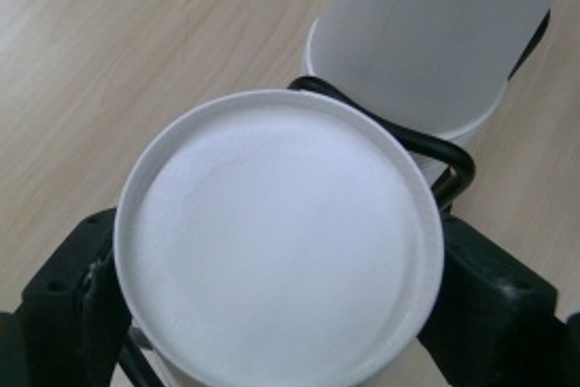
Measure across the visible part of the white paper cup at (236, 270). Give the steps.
Actual size ≈ 5.5 cm
Opposite edges: (138, 324), (418, 172)
Apparent size = √((418 − 138)² + (324 − 172)²) = 319 px
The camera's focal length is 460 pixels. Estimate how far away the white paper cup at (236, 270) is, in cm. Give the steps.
Depth = focal length × actual size ÷ apparent size = 460 × 5.5 ÷ 319 = 7.9 cm
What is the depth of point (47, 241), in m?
0.274
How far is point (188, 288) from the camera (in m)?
0.077
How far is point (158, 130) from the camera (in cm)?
29.7
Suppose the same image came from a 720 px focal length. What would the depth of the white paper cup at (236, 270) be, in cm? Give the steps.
Depth = focal length × actual size ÷ apparent size = 720 × 5.5 ÷ 319 = 12.4 cm
